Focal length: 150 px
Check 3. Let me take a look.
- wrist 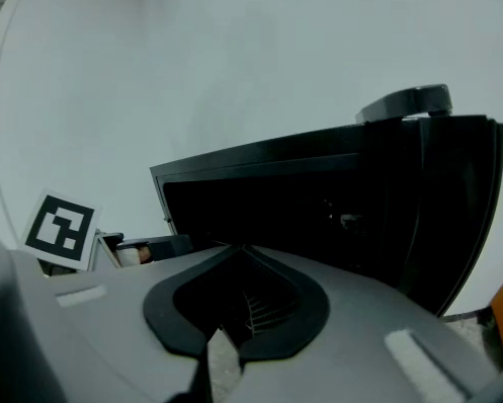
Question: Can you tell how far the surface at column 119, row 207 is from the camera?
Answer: 25.9 in

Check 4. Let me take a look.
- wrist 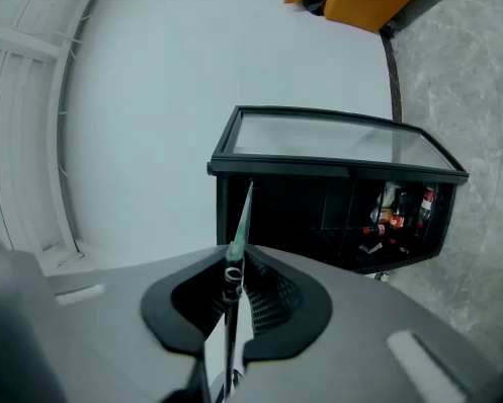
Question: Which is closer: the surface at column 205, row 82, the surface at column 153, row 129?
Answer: the surface at column 205, row 82

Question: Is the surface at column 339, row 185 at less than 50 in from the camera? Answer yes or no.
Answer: yes

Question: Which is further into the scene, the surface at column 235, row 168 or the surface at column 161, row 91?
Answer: the surface at column 161, row 91

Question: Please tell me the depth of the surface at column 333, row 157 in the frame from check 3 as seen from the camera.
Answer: 4.5 in

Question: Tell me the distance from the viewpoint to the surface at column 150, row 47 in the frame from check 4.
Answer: 21.6 in

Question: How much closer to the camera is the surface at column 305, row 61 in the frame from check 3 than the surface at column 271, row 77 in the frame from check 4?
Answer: 10.7 in

